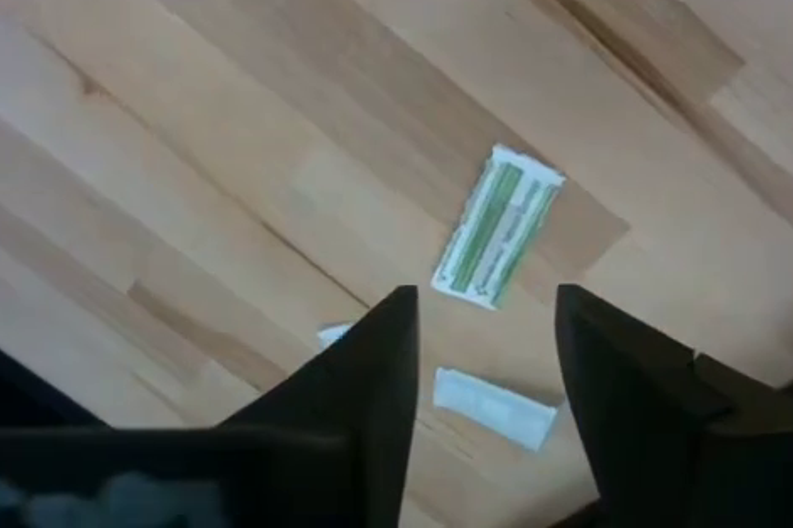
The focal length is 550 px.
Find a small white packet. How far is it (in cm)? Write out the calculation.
Location: (505, 410)
Edges: (433, 387), (548, 431)
Apparent size = sqrt((548 - 433)**2 + (431 - 387)**2) = 123 px
Actual size ~ 5.0 cm
Depth = focal length * actual size / apparent size = 550 * 5.0 / 123 = 22.4 cm
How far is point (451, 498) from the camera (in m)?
0.257
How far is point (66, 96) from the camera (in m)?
0.211
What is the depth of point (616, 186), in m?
0.175
